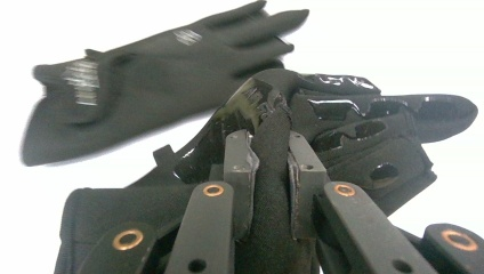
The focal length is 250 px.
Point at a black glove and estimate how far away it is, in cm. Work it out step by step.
Location: (120, 93)
Edges: (31, 120), (280, 41)
Size in the image = √((280 − 31)² + (120 − 41)²) = 261 px
True size ≈ 19.1 cm
Distance = focal length × true size / size in the image = 250 × 19.1 / 261 = 18.3 cm
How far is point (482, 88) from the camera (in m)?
0.185
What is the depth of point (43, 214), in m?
0.146
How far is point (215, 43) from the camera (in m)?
0.185
